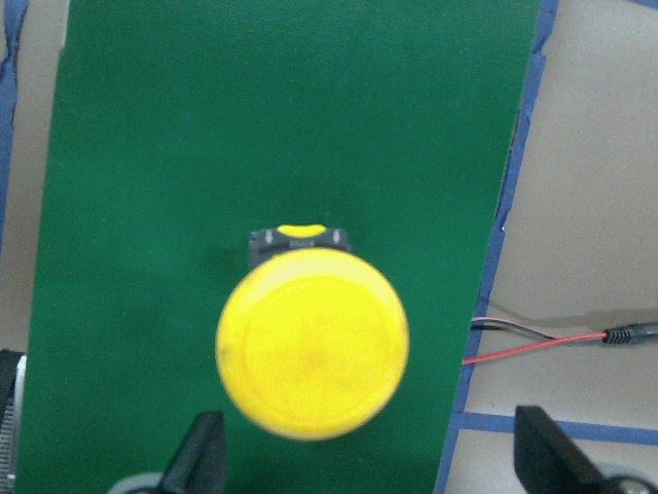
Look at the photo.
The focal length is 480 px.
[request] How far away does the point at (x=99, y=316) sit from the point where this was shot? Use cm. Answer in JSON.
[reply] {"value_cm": 15.6}
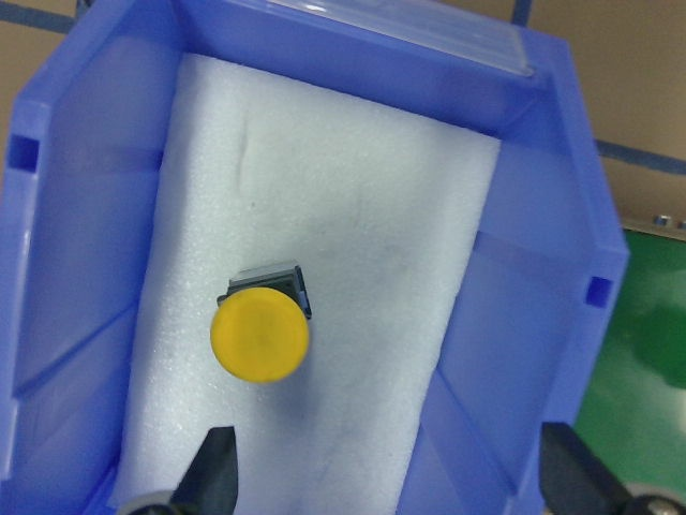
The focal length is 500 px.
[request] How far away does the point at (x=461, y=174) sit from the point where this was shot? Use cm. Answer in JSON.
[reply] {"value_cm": 26.8}
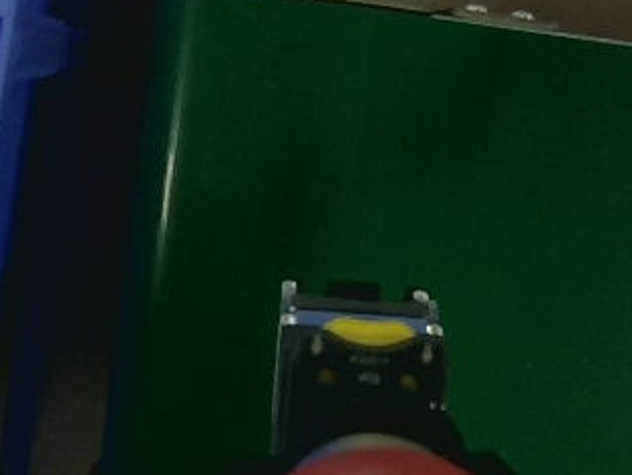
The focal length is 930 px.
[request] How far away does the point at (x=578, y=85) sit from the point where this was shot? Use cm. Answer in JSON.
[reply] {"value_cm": 27.7}
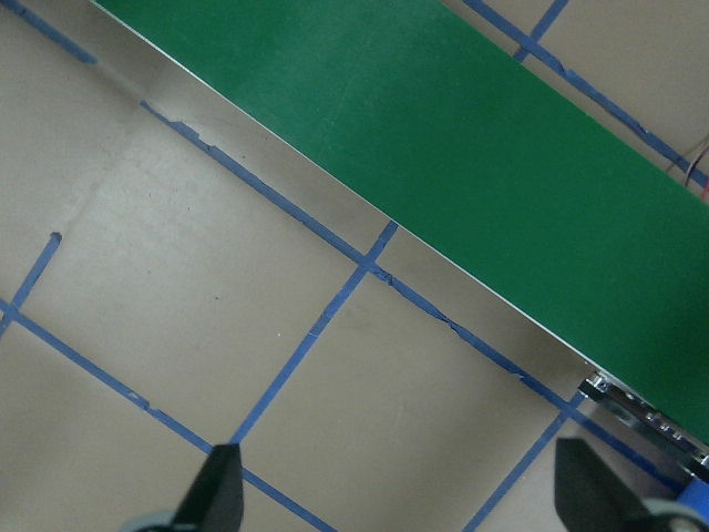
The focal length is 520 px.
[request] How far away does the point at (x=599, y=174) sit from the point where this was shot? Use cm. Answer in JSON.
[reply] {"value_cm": 38.8}
